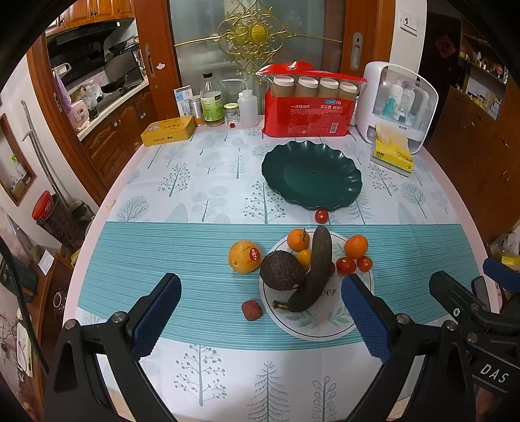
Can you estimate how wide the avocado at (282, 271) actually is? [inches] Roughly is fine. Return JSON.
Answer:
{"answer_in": 2}
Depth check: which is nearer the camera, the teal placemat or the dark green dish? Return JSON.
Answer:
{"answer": "teal placemat"}
